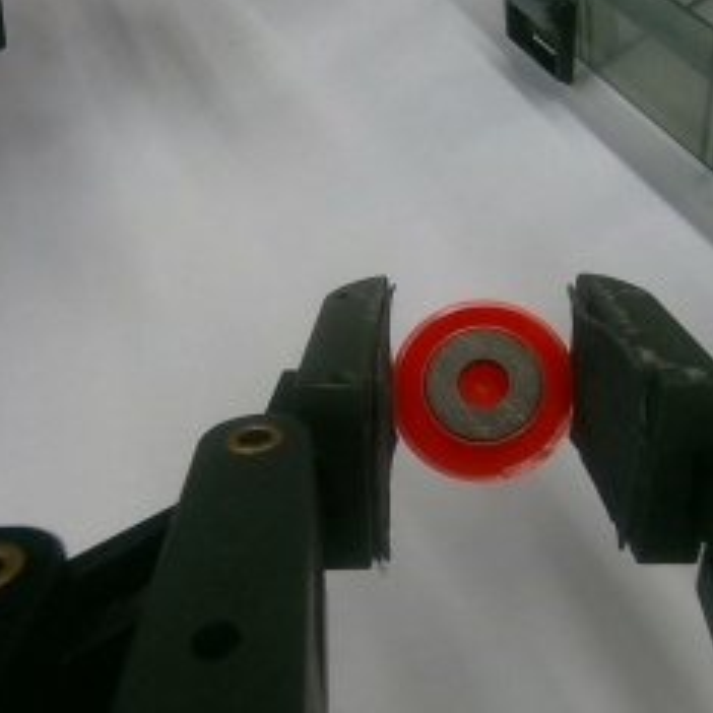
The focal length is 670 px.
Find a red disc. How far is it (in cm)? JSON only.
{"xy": [492, 458], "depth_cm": 9.0}
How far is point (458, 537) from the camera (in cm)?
14.1
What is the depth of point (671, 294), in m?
0.152
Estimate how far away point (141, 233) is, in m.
0.204
